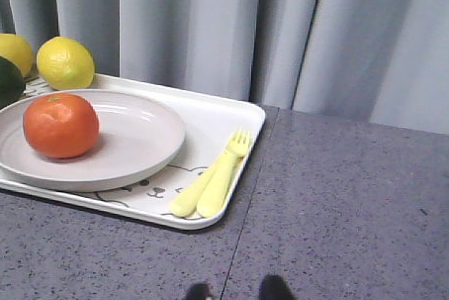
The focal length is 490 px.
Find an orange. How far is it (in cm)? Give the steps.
Position in the image: (60, 122)
Edges: (60, 92), (60, 157)
Size in the image = 157 − 92 = 65 px
Physical size ≈ 6.5 cm
Distance = focal length × physical size ÷ size in the image = 490 × 6.5 ÷ 65 = 49.0 cm
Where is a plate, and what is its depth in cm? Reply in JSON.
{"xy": [141, 132], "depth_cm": 55.9}
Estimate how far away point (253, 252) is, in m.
0.409
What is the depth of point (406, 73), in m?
0.639
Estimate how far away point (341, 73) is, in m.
0.637
